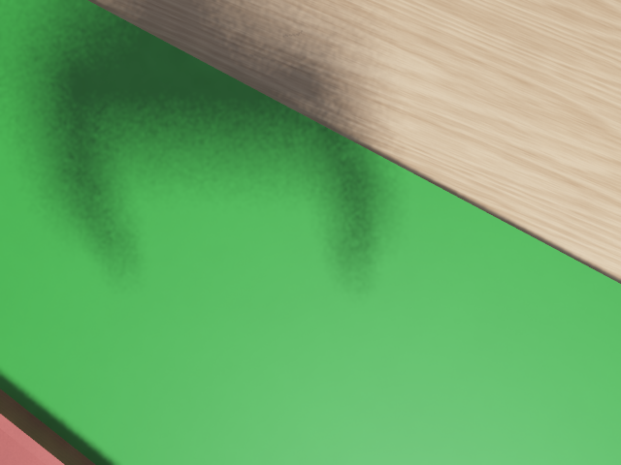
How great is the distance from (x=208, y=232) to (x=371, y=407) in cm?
9.4

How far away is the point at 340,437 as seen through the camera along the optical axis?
223 mm

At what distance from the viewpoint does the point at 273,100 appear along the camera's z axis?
21.4 centimetres

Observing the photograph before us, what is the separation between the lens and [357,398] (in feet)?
0.729

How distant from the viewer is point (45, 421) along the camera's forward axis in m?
0.225

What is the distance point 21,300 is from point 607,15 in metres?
0.250

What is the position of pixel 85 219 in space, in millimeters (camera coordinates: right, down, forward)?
(-87, -5, 218)

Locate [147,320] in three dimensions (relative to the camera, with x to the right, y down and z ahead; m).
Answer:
(-0.064, 0.034, 0.221)

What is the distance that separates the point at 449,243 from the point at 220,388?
0.106m

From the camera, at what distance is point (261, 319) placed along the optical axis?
220 mm

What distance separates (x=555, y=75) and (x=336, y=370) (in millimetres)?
141

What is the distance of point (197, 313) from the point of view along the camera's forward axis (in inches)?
8.68

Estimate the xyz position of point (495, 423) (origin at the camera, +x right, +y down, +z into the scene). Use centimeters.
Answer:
(7.3, 7.5, 22.2)

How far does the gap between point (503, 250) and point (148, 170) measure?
139 mm

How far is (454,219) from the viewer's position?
0.710 feet

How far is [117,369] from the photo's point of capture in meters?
0.223

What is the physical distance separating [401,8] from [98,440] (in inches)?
8.10

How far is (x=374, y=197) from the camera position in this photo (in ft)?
0.709
